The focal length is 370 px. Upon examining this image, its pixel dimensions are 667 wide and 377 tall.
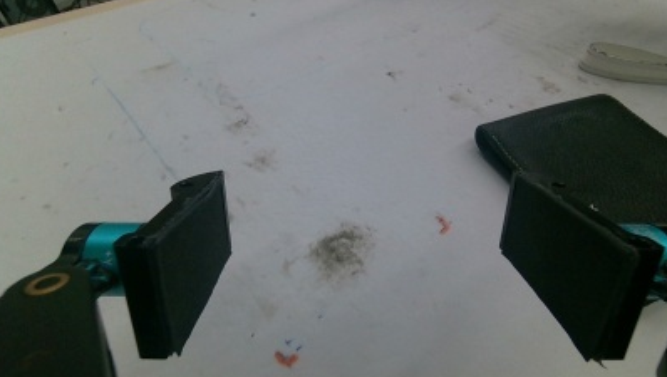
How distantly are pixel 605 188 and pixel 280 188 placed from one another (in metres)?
0.168

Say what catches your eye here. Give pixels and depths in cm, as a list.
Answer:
- wallet [599,144]: 20.4 cm

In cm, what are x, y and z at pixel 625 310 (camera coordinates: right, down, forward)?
(5.4, 2.3, 6.7)

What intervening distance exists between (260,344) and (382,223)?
0.265 feet

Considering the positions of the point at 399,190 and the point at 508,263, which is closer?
the point at 508,263

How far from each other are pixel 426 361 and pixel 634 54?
0.282 metres

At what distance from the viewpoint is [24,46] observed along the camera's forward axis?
29.8 centimetres

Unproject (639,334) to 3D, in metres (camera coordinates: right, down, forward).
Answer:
(0.127, 0.061, 0.150)

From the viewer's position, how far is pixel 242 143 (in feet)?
0.733

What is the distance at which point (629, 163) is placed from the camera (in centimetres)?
19.4

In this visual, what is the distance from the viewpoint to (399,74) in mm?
276

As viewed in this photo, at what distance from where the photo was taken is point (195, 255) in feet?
0.272

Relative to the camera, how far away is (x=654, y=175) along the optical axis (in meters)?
0.189

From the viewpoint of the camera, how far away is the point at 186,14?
1.116 ft

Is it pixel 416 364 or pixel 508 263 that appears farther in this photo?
pixel 508 263

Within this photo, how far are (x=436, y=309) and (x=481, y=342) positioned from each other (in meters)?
0.021

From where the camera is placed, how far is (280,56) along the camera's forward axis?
0.291 m

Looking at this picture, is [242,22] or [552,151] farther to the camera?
[242,22]
